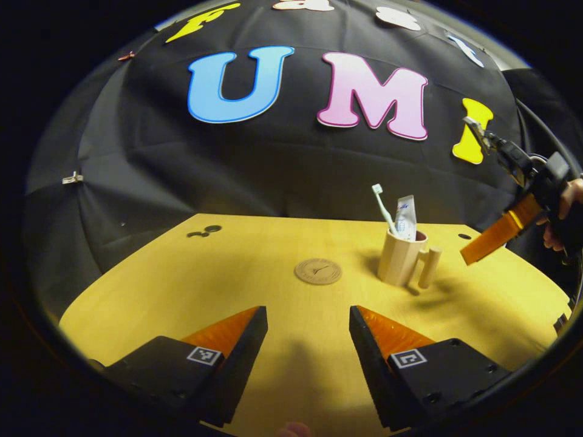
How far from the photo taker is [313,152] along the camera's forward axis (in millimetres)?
527

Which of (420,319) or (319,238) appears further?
(319,238)

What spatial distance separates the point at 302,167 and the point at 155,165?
501 millimetres

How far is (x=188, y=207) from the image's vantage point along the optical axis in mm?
636

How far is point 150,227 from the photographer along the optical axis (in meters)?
0.579

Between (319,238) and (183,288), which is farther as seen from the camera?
(319,238)

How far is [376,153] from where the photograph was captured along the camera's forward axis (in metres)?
0.517

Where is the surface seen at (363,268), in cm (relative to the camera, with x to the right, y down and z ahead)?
(13.9, 11.1, 34.8)

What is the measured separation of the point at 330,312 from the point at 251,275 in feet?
0.514

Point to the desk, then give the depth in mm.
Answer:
(215, 286), 290 mm

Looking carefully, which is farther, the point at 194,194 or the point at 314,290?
the point at 194,194

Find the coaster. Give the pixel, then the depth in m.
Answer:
(319, 272), 0.339 m

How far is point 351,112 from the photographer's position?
0.459 metres

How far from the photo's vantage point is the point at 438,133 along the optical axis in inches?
17.79

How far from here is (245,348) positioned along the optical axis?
0.086m

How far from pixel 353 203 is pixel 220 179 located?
442 millimetres

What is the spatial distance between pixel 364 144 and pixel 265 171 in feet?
1.016

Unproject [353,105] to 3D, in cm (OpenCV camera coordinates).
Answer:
(16.6, -37.3, 44.9)

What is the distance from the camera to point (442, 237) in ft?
1.571
